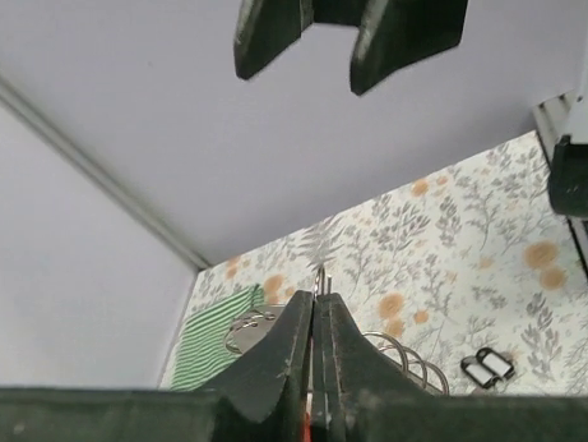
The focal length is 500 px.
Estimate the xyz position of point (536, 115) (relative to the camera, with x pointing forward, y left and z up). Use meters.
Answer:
(0.749, -0.375, 0.163)

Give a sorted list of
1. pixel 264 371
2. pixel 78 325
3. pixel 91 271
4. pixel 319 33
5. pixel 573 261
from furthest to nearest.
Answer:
pixel 91 271
pixel 78 325
pixel 319 33
pixel 573 261
pixel 264 371

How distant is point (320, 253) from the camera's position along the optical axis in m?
0.847

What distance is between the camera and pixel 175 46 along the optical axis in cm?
78.7

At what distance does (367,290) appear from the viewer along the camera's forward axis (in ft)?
2.347

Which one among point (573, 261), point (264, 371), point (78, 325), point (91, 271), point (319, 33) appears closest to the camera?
point (264, 371)

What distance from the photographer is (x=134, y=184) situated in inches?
39.15

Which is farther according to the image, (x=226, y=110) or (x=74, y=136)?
(x=74, y=136)

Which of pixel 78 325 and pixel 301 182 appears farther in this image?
pixel 301 182

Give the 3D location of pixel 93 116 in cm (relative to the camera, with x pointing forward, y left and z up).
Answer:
(89.9, 35.1, 18.2)

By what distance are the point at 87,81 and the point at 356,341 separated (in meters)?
0.870

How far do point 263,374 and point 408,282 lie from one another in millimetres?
617

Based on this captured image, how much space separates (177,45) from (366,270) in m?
0.451

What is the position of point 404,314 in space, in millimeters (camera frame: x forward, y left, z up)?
(642, -146, -124)

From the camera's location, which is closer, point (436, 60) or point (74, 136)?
point (436, 60)

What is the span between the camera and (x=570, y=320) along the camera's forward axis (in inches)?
19.55

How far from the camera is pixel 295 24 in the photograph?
0.209 metres

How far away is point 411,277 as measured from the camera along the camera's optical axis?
0.680 m

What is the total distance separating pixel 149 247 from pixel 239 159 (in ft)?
0.911

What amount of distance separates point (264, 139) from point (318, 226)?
7.16 inches

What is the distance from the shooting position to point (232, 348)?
759mm

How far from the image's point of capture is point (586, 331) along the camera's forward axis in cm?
47.9

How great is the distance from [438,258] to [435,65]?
29.6 cm
